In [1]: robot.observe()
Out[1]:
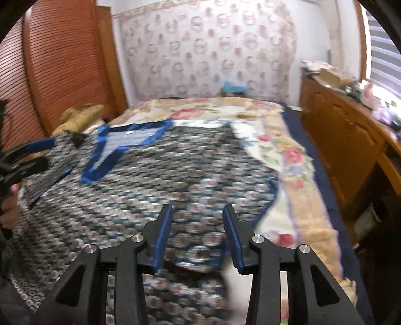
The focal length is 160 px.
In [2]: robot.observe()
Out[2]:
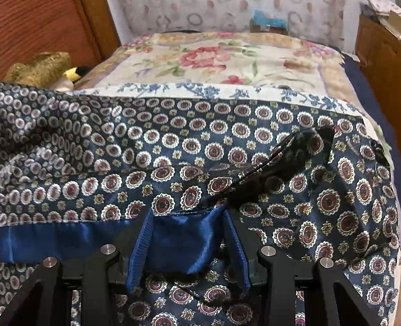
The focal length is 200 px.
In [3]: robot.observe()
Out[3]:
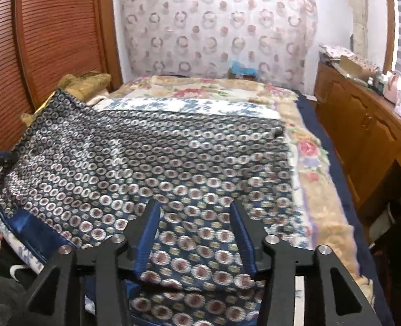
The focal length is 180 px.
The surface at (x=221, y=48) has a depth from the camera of 67.6 inches.
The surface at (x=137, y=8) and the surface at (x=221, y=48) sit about 45.1 inches from each other.
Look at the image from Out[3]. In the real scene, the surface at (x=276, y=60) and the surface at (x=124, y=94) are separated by 62.8 inches, point to point.
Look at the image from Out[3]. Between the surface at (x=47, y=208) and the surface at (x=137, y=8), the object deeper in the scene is the surface at (x=137, y=8).
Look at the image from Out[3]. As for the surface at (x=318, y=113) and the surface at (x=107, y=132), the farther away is the surface at (x=318, y=113).
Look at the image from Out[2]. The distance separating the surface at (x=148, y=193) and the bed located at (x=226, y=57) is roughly 33.9 inches.
